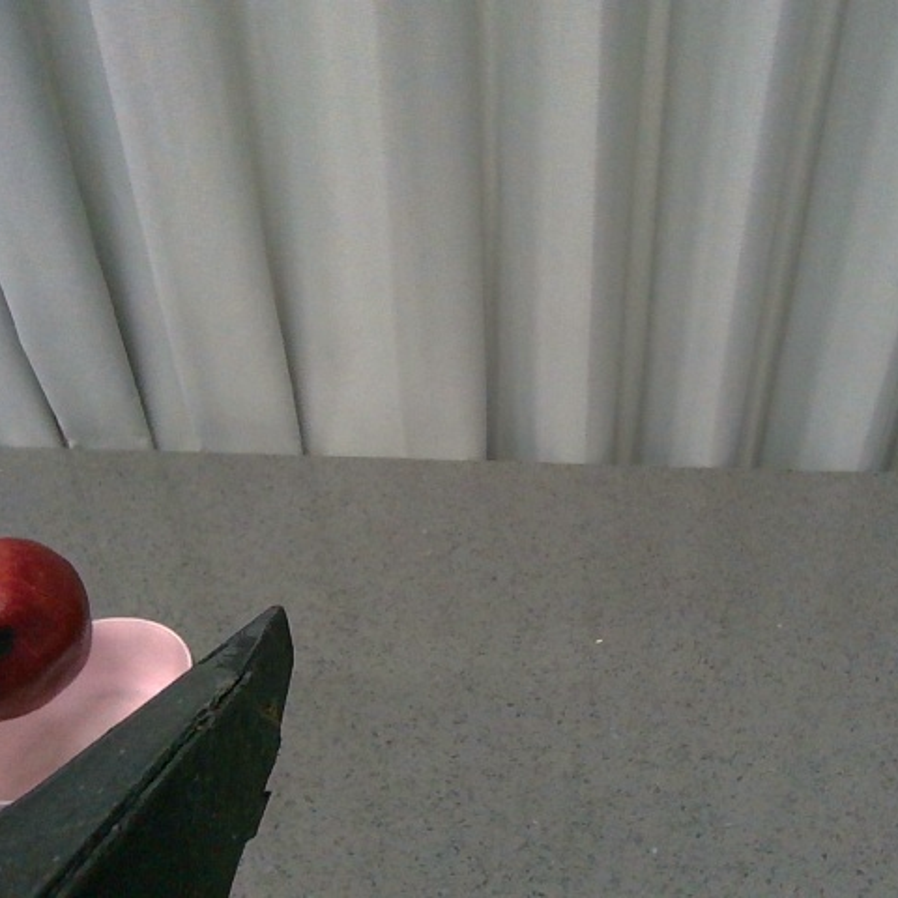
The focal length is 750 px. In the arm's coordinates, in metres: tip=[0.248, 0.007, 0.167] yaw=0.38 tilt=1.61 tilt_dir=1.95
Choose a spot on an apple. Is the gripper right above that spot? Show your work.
Apple: at (8, 620)
Spot straight below the gripper: below the image
Offset right in the image ≈ -0.214 m
Offset up in the image ≈ 0.150 m
Image right, in the arm's axes = (cos(yaw), sin(yaw)) = (cos(0.38), sin(0.38)) = (0.929, 0.371)
Image up, in the arm's axes = (-sin(yaw), cos(yaw)) = (-0.371, 0.929)
Move = offset right × image right + offset up × image up = -0.214 × (0.929, 0.371) + 0.150 × (-0.371, 0.929) = (-0.254, 0.060) m
Goal = tip + move = (0.248, 0.007) + (-0.254, 0.060) = (-0.006, 0.067) m
Distance to move = √((-0.254)² + 0.060²) = 0.261 m
Lined up (within 0.02 m)? 0.261 ≥ 0.02, so no
